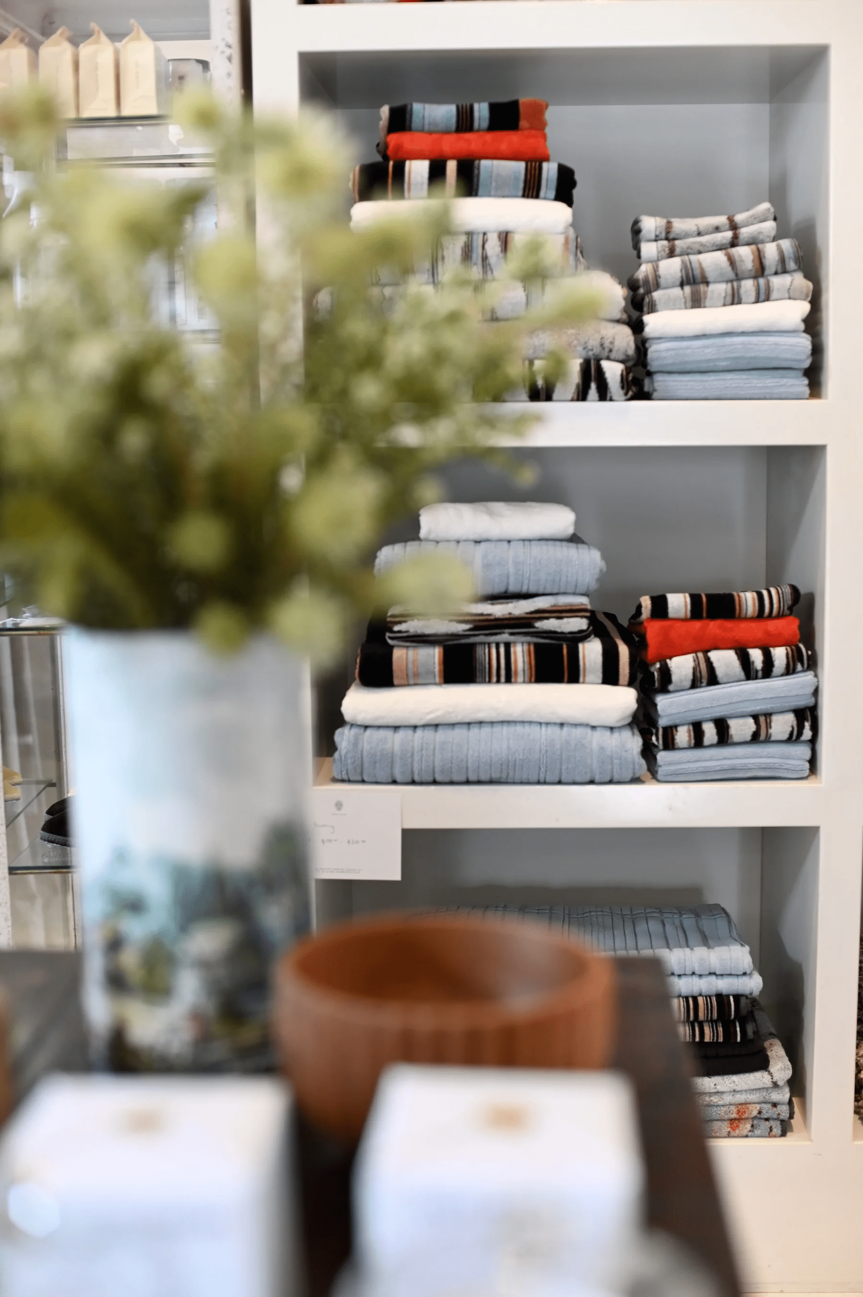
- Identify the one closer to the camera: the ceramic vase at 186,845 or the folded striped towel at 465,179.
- the ceramic vase
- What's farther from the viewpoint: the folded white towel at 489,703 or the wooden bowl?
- the folded white towel
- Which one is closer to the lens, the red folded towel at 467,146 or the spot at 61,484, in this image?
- the spot at 61,484
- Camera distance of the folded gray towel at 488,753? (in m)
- 2.17 m
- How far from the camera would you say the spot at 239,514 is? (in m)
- 1.27 m
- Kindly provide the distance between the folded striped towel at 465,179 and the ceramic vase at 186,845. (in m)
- 1.09 m
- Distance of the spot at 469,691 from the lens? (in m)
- 2.17 m
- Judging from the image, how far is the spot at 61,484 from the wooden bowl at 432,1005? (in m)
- 0.42 m
